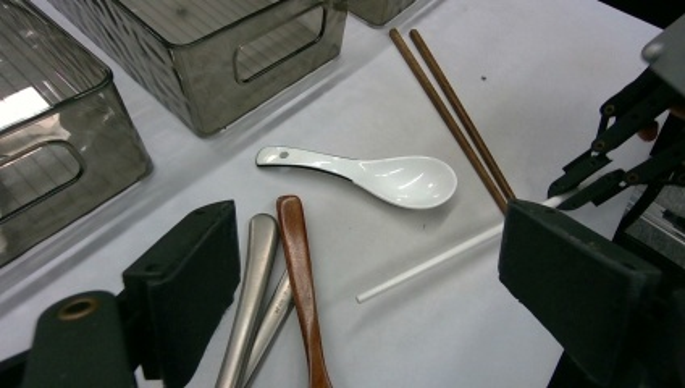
What distance separates the point at (x=475, y=270) from the camera?
=> 0.225 meters
how much further is the point at (x=172, y=154) than the point at (x=62, y=291) from the cam
=> 0.052 meters
Quick one: depth of the point at (x=301, y=84)?
=> 0.287 meters
From the camera, how far is the point at (x=448, y=231)?
=> 0.237 meters
What's the depth to the point at (x=542, y=362)?
=> 0.202 meters
